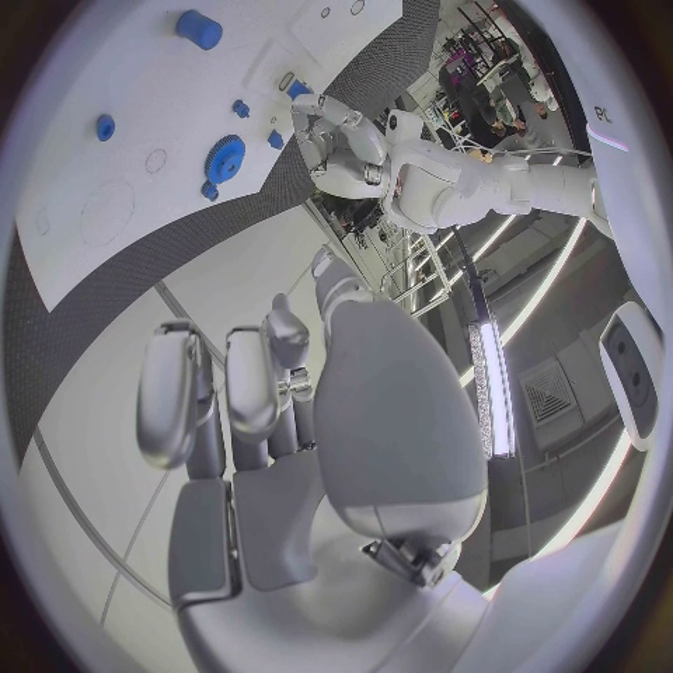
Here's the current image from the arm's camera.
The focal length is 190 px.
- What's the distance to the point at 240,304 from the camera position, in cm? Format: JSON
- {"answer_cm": 112.1}
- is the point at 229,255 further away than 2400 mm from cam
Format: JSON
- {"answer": false}
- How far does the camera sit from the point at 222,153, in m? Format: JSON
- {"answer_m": 0.176}
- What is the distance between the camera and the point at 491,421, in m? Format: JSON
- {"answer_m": 0.450}
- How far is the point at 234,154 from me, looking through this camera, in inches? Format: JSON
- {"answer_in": 7.5}
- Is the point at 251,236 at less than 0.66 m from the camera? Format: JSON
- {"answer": false}
